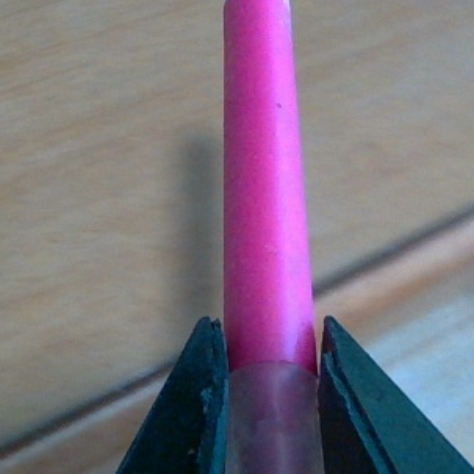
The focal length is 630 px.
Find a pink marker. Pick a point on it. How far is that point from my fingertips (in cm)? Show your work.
Where the fingertips would meet: pixel (263, 336), depth: about 10.2 cm
Pink marker: pixel (268, 262), depth: about 11.2 cm
Forward = object depth - fingertip depth = 11.2 - 10.2 = 1.0 cm
Right of the fingertips: about 0.2 cm
Down from the fingertips: about -1.2 cm
Distance = sqrt(forward^2 + right^2 + down^2) = sqrt(1.0^2 + 0.2^2 + (-1.2)^2) = 1.6 cm
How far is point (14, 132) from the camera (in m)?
0.23
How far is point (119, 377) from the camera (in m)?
0.17
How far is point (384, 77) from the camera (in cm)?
24.8
